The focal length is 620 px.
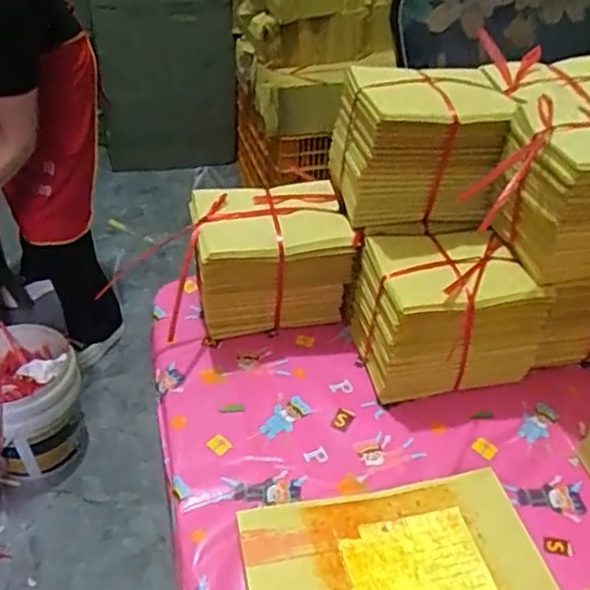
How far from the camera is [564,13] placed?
1215 mm

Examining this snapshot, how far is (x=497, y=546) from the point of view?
50.2cm

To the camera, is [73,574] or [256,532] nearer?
[256,532]

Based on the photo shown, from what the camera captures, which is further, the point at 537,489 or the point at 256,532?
the point at 537,489

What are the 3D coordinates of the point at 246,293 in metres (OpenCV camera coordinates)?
(-0.052, -0.001, 0.666)

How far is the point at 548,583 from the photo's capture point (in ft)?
1.572

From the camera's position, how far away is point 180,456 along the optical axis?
594mm

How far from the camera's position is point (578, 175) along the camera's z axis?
0.517 metres

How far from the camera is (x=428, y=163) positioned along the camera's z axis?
62.5 cm

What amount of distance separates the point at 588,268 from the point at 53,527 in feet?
3.999

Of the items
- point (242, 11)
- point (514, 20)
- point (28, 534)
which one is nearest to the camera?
point (514, 20)

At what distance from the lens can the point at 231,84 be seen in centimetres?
239.3

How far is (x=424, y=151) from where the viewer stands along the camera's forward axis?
0.613 metres

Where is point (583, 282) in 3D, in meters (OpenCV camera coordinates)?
(0.280, -0.012, 0.606)

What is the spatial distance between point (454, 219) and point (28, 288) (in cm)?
152.2

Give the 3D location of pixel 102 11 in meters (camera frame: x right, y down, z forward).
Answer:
(-0.704, -1.032, 2.259)

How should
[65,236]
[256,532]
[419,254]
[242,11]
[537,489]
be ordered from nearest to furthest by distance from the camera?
[256,532] → [537,489] → [419,254] → [65,236] → [242,11]

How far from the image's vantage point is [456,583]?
0.478m

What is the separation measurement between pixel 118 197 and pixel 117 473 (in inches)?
45.71

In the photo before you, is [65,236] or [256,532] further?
[65,236]

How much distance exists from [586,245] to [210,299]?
0.373m

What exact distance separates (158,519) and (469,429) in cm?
93.8

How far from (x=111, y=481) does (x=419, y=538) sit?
42.89 inches
